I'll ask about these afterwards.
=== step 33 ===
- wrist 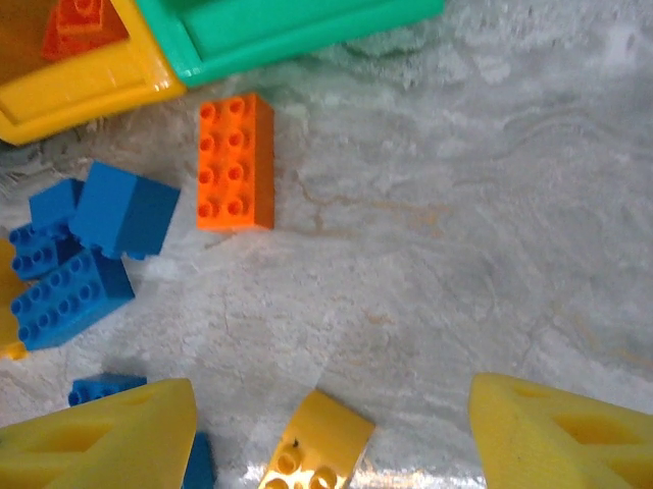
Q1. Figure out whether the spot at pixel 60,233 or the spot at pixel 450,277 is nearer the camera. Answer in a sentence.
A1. The spot at pixel 450,277 sits closer.

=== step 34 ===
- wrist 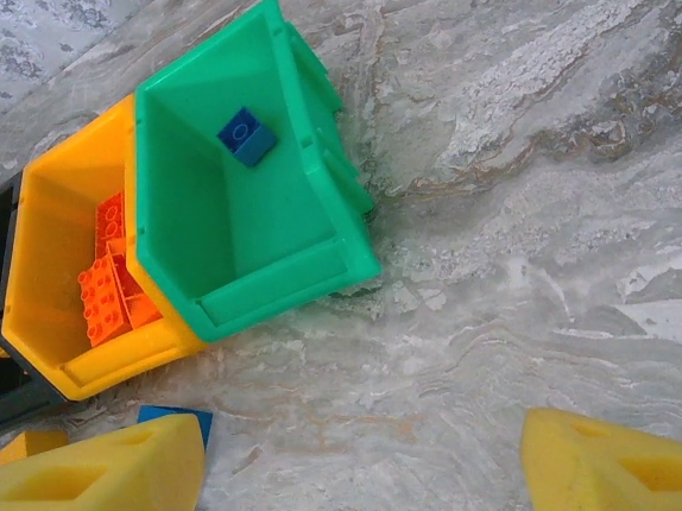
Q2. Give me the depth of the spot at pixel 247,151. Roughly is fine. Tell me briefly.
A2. Maybe 0.34 meters.

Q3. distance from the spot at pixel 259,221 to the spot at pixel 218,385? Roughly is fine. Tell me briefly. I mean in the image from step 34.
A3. Just about 0.12 meters.

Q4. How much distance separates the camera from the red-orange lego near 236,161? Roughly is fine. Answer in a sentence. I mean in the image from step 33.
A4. The camera is 0.18 meters from the red-orange lego near 236,161.

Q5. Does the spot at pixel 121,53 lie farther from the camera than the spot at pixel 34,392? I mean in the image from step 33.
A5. no

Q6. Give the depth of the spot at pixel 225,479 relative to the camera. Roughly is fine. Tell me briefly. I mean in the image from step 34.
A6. About 0.28 meters from the camera.

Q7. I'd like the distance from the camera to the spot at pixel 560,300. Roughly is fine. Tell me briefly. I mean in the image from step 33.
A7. 0.15 meters from the camera.

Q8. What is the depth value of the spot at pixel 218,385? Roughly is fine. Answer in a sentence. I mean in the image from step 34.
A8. The spot at pixel 218,385 sits about 0.31 meters away.

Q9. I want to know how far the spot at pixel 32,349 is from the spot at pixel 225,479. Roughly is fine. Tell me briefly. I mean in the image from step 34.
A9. About 0.15 meters.

